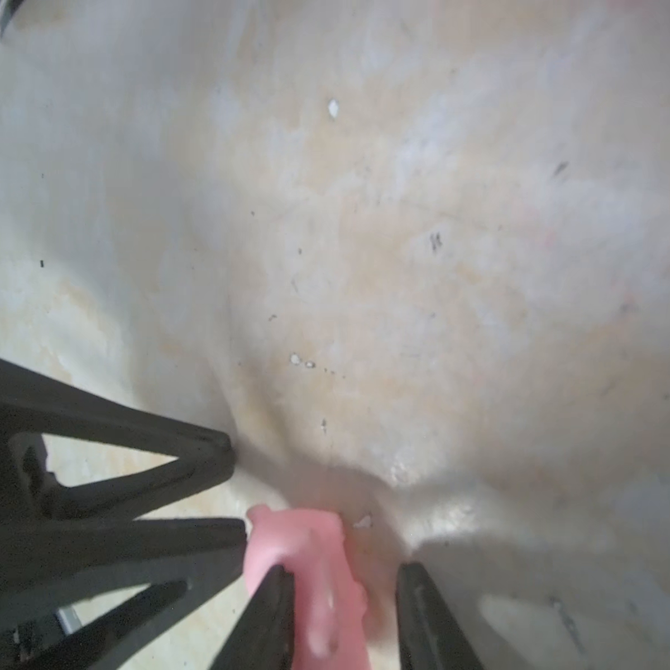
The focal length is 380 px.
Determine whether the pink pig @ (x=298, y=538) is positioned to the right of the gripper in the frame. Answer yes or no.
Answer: no
